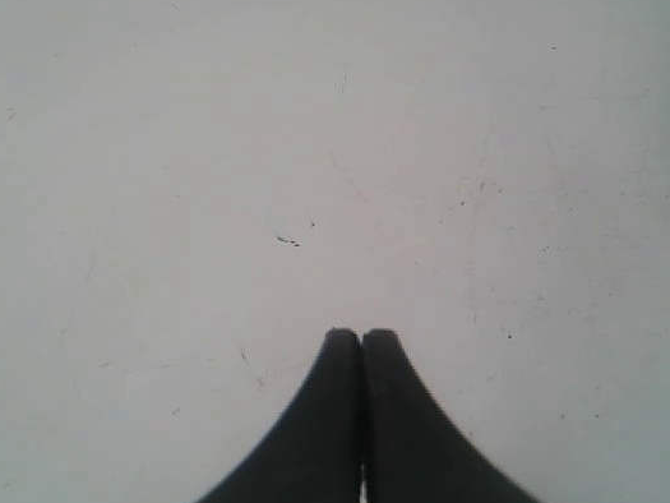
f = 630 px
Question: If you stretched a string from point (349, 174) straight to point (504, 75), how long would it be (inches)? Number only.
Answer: 5.3

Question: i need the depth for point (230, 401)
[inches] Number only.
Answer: 10.4

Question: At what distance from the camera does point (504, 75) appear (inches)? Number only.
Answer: 16.0

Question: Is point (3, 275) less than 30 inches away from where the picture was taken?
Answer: yes

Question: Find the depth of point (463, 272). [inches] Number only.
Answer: 11.6

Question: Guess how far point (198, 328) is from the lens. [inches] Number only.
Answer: 11.5

